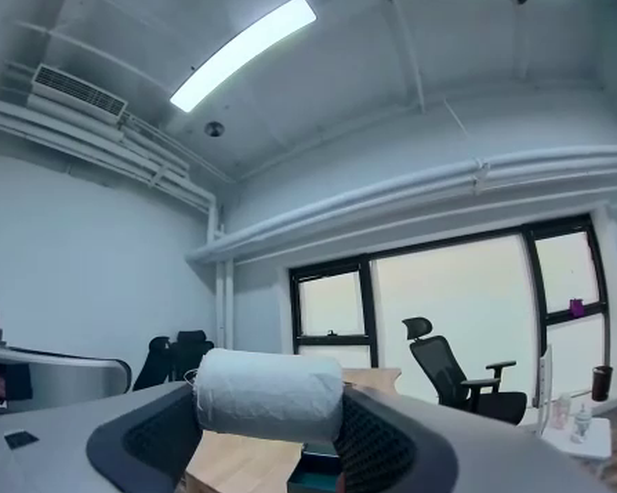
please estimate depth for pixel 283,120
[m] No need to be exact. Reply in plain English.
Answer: 2.2 metres, roughly.
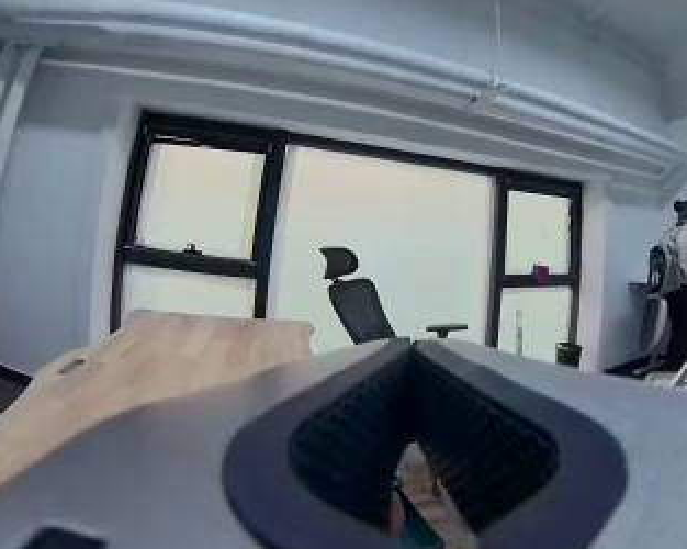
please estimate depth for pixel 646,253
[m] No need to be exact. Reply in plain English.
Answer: 2.4 metres, roughly.
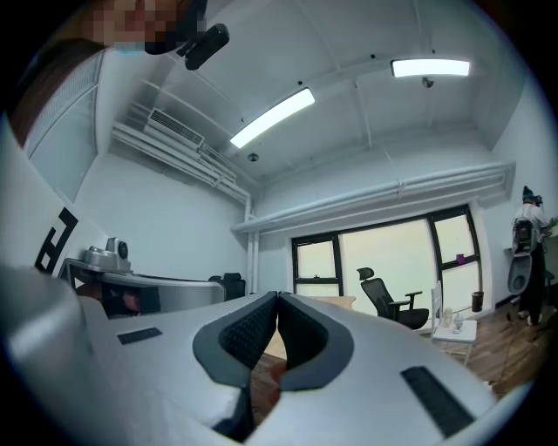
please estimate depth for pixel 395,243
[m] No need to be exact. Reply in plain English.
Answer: 1.7 metres, roughly.
